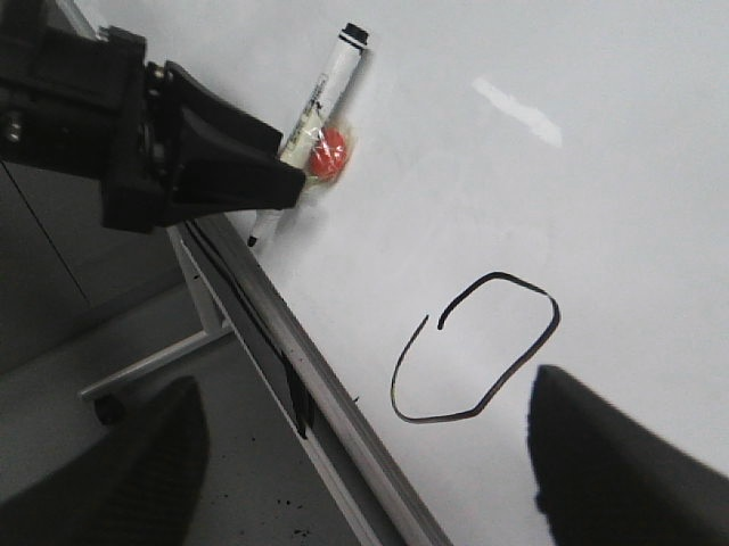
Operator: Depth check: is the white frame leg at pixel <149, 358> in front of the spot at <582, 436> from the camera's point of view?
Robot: no
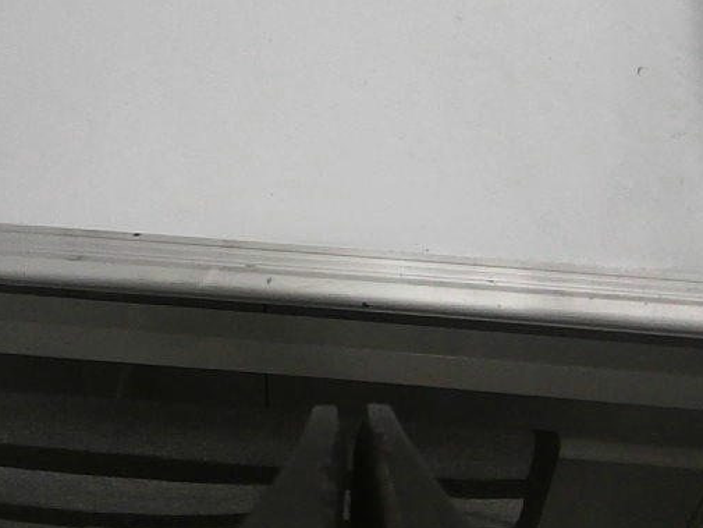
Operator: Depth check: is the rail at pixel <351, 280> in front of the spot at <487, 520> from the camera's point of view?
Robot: yes
